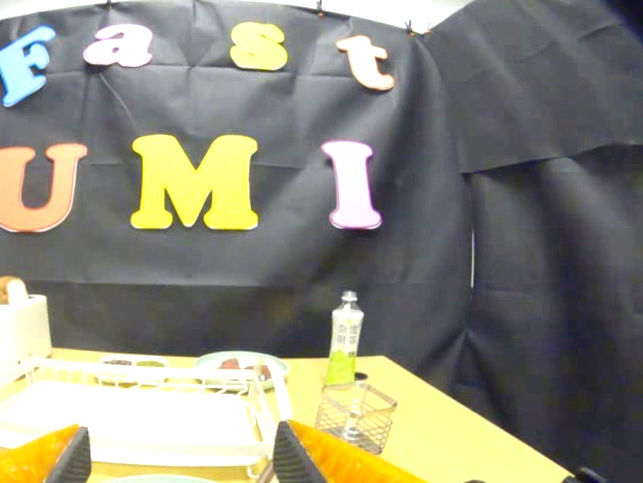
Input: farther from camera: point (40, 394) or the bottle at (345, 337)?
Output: The bottle at (345, 337)
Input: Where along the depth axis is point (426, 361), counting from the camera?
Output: 44 inches
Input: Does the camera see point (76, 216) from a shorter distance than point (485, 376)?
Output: Yes
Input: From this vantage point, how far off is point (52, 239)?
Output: 32 inches
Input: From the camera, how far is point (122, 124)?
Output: 35 inches
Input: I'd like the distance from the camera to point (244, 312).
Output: 38 inches
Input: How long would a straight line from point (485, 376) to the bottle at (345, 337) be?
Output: 26 inches
